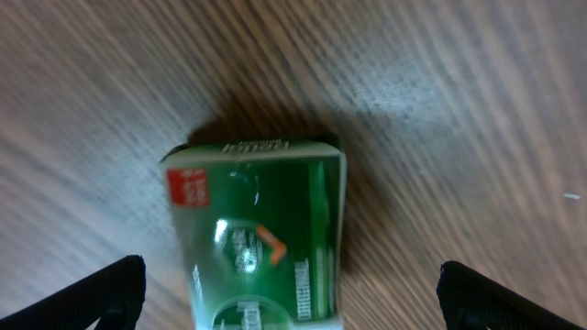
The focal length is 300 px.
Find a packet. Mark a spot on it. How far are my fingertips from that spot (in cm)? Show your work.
Where the fingertips would meet: pixel (291, 271), depth: about 9.5 cm
Packet: pixel (255, 191), depth: about 8.3 cm
Forward = object depth - fingertip depth = 8.3 - 9.5 = -1.2 cm
Right of the fingertips: about -1.0 cm
Down from the fingertips: about -2.7 cm
Total distance = sqrt(forward^2 + right^2 + down^2) = sqrt((-1.2)^2 + (-1.0)^2 + (-2.7)^2) = 3.1 cm
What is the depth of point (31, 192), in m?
0.113
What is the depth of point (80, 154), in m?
0.108
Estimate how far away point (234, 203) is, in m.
0.084
